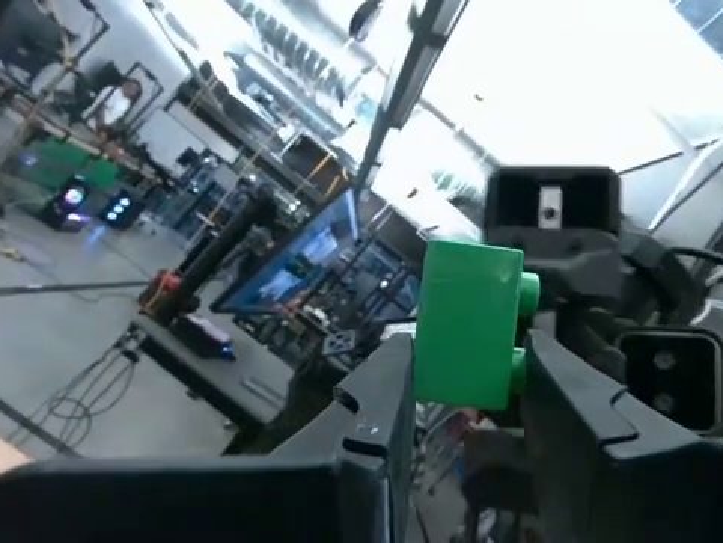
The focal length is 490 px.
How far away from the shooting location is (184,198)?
5.007 m

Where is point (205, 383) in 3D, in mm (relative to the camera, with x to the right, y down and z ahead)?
(-339, 247, 1104)

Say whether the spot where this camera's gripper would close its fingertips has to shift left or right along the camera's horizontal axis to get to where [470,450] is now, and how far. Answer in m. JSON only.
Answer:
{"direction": "right", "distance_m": 0.023}

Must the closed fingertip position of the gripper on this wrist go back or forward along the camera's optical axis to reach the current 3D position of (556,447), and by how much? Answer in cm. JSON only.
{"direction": "back", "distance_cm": 4.6}

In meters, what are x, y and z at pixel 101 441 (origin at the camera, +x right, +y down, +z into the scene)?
(-1.253, 0.823, 2.470)

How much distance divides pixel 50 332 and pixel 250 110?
2806 millimetres

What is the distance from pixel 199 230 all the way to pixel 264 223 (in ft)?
13.331

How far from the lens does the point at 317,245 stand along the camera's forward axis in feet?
4.360

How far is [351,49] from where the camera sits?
3.917 m

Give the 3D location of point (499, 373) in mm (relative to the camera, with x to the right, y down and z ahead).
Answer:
(26, 19, 90)

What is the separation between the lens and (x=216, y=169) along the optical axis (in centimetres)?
498.3

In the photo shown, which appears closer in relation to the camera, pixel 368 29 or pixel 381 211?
pixel 368 29

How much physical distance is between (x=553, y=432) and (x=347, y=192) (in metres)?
1.132

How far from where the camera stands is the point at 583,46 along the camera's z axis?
2.541 meters

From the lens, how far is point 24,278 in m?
3.400

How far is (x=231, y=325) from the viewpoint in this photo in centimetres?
132.6

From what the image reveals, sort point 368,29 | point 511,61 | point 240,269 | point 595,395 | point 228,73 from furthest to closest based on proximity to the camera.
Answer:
1. point 228,73
2. point 368,29
3. point 511,61
4. point 240,269
5. point 595,395

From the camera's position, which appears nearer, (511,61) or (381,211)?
(511,61)

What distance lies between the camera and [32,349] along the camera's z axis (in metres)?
2.756

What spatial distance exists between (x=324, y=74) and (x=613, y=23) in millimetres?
2615

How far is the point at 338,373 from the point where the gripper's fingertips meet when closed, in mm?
461

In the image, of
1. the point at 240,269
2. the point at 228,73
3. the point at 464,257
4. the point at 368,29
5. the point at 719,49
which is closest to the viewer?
the point at 464,257

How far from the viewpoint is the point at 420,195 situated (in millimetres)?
4785

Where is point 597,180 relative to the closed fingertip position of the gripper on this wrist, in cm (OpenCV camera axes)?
(8.8, -6.2, 10.8)

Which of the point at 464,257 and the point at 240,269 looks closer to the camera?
the point at 464,257

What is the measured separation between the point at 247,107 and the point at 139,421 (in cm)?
321.7

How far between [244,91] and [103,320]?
8.316 feet
